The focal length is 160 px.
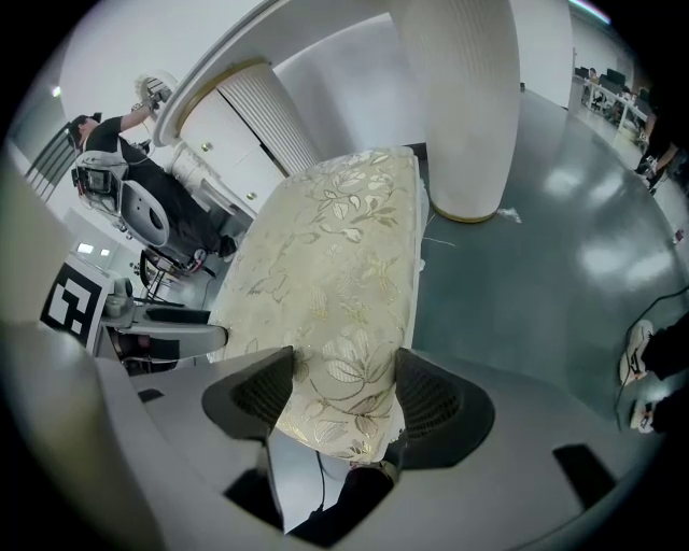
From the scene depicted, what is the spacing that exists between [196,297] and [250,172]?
134.0 centimetres

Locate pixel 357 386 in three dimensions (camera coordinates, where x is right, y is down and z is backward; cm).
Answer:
(0.7, 6.9, -8.6)

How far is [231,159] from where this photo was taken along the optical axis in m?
0.388

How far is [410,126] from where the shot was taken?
57.2 centimetres

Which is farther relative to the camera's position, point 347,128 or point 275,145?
point 347,128

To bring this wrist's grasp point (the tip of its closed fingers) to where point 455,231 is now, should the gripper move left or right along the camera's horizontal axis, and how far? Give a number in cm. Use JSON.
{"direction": "right", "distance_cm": 37.8}

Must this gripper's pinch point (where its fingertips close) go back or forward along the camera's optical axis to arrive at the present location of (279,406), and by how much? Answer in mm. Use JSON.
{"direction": "back", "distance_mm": 38}

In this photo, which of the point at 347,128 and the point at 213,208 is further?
the point at 213,208

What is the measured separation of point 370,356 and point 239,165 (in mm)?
617

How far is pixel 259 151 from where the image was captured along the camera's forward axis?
387 millimetres

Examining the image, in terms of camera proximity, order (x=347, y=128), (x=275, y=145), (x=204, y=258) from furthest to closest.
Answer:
(x=204, y=258) > (x=347, y=128) > (x=275, y=145)

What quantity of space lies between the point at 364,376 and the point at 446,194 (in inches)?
22.33

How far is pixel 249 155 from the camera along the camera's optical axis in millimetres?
389

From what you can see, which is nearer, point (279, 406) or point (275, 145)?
point (279, 406)

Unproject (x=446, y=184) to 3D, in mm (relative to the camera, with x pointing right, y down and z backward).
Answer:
(309, -271, -418)

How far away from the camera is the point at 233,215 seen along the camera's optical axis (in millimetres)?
1478

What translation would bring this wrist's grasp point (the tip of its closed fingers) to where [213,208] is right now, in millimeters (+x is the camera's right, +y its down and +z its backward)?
(-1440, -755, -1317)

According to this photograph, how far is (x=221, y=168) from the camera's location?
406 millimetres

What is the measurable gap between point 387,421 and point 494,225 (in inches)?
25.09

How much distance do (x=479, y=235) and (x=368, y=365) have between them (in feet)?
1.888

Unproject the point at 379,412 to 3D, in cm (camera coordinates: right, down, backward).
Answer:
(2.0, 8.2, -7.6)

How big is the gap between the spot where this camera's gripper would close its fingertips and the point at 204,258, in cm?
191.7

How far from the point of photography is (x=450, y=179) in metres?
0.392

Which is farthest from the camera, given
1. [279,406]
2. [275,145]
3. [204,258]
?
[204,258]

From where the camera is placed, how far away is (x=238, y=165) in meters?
0.407

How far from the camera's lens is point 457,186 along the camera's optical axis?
39.5 centimetres

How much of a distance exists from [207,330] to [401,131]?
0.964 meters
